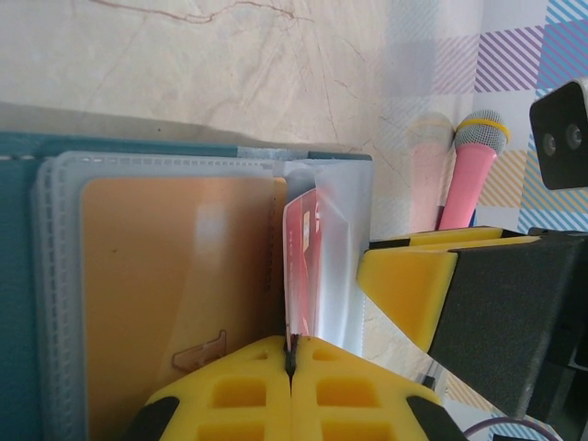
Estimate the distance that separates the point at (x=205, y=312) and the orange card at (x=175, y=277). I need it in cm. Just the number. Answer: 1.4
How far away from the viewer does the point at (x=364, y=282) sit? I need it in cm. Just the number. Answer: 14.5
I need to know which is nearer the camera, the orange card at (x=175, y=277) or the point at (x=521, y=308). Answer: orange card at (x=175, y=277)
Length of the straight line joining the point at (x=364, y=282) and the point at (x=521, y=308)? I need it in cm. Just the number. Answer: 5.4
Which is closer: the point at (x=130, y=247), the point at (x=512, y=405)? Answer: point at (x=130, y=247)
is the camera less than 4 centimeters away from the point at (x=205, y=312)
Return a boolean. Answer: false
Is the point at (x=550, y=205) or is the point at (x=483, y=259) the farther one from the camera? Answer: point at (x=550, y=205)
